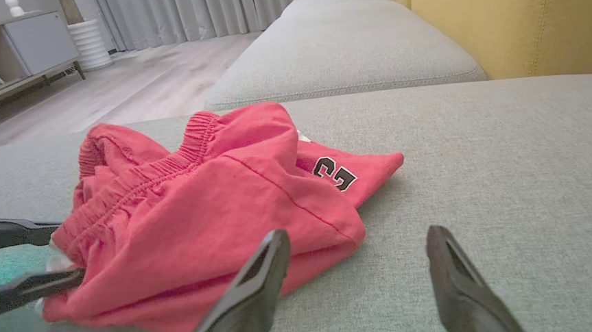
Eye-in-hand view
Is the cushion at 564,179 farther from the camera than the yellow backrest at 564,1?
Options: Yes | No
No
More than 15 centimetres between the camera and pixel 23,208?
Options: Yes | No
Yes
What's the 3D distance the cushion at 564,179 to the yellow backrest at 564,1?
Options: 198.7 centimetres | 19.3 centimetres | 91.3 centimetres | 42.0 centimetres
42.0 centimetres
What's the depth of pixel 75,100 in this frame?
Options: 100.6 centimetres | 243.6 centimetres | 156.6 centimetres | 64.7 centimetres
243.6 centimetres
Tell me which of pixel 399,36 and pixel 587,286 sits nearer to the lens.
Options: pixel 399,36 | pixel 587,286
pixel 587,286
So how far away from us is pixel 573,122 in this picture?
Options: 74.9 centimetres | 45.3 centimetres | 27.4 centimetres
27.4 centimetres
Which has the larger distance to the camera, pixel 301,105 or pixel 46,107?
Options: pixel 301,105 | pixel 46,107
pixel 46,107
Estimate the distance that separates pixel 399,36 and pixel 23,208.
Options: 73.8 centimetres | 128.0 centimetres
73.8 centimetres
